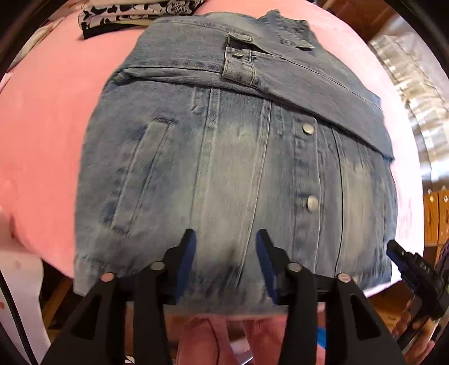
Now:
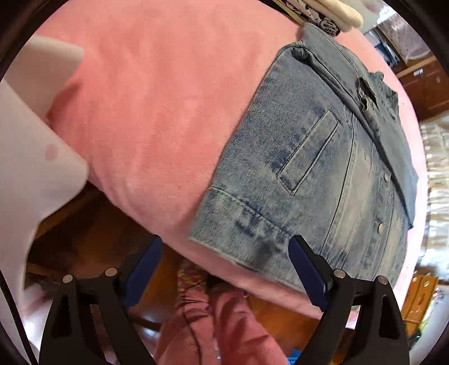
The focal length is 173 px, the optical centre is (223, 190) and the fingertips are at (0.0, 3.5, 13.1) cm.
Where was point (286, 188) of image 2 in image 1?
[120, 235]
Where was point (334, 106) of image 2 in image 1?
[163, 108]
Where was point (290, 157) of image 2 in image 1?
[116, 205]
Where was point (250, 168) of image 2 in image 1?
[91, 233]
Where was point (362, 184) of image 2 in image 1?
[236, 174]
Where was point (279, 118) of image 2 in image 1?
[93, 179]
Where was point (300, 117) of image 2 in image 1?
[112, 162]
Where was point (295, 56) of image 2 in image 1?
[118, 84]
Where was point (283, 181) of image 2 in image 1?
[116, 230]
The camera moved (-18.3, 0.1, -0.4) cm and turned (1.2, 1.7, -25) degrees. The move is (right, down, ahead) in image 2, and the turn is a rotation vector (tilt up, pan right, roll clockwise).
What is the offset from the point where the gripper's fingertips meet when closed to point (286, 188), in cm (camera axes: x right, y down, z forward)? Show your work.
Same point in image 1: (120, 235)
Lens distortion: too large to triangulate
Estimated depth ≈ 15.3 cm
Right of the camera ≈ 5.8 cm
Down from the camera ≈ -0.1 cm
Offset = (right, down, depth) - fingertips = (5.8, -0.1, 15.3) - (0.0, 3.5, 13.1) = (5.8, -3.6, 2.2) cm
Would closing now pinch that exact spot? no
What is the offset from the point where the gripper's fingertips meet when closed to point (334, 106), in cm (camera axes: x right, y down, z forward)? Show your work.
Same point in image 1: (163, 108)
Lens distortion: too large to triangulate
Estimated depth ≈ 18.6 cm
Right of the camera ≈ 15.6 cm
Down from the camera ≈ -11.7 cm
Offset = (right, down, depth) - fingertips = (15.6, -11.7, 18.6) - (0.0, 3.5, 13.1) = (15.6, -15.2, 5.5) cm
Would closing now pinch that exact spot? no
